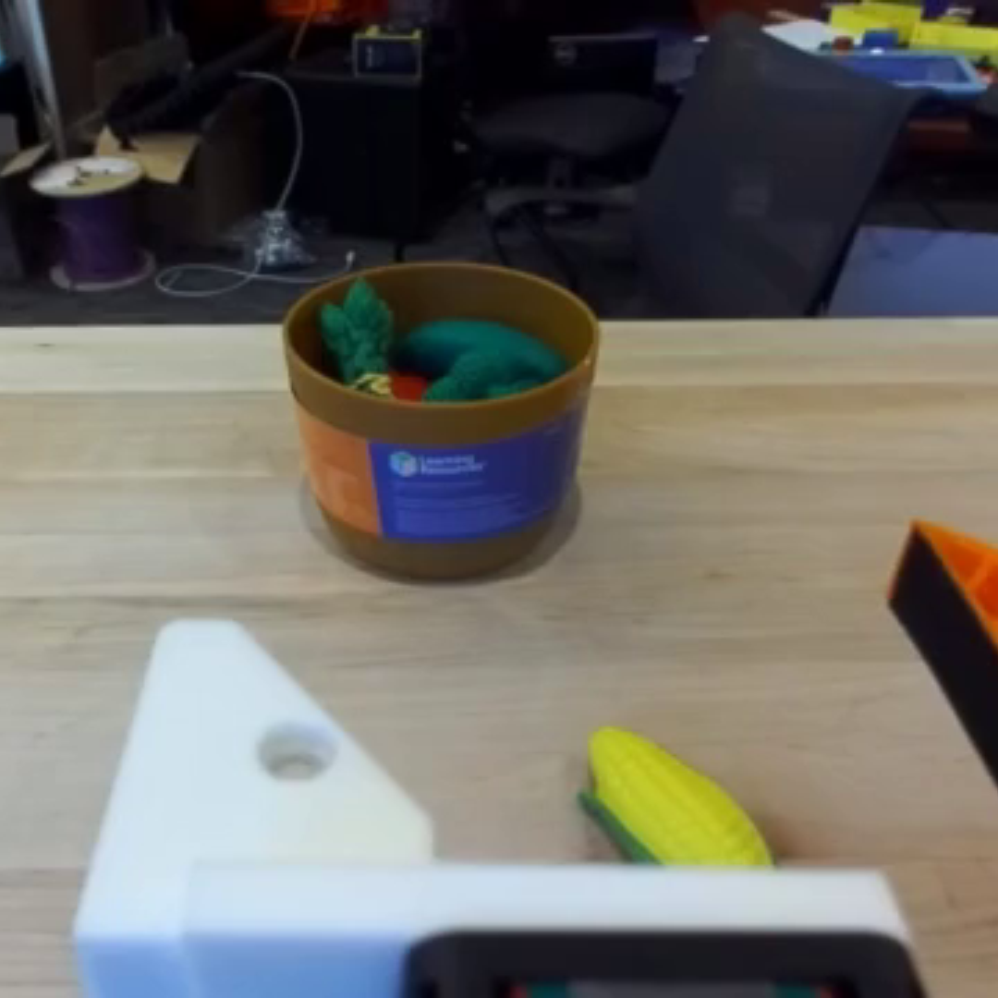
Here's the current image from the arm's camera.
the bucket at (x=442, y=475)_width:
0.119 meters
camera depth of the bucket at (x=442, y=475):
0.406 meters
